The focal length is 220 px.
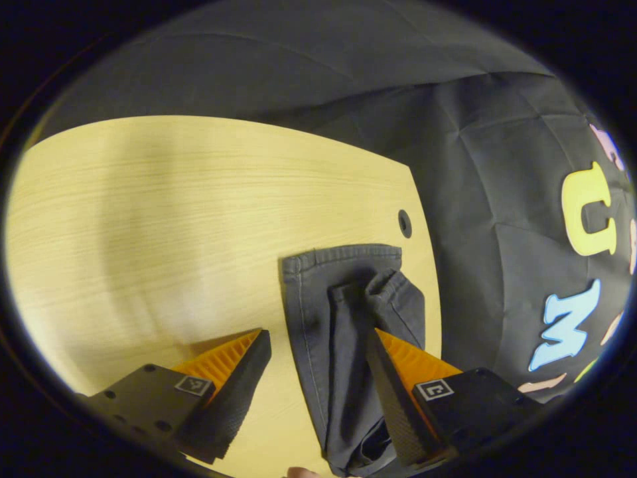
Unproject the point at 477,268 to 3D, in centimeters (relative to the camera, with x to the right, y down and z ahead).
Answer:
(53.1, 10.9, 55.8)

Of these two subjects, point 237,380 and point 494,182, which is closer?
point 237,380

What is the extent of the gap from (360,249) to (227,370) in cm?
21.3

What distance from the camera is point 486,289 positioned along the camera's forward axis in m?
0.53

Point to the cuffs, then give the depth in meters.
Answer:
(348,265), 0.241 meters

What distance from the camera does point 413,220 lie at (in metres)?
0.47

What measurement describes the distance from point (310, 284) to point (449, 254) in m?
0.64

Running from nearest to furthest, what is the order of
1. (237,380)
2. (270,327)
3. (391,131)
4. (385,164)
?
1. (237,380)
2. (270,327)
3. (385,164)
4. (391,131)

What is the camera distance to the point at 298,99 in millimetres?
764

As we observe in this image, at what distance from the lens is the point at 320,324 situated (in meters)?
0.20

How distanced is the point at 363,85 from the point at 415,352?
3.498ft

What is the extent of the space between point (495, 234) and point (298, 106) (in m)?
1.02

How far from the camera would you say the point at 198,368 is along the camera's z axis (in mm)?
82

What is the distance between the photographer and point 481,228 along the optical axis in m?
0.56

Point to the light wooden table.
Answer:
[161, 219]

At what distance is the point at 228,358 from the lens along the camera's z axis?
0.326ft

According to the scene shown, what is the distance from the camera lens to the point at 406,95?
2.325ft

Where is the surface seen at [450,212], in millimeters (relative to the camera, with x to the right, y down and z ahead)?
(463, -110, 639)
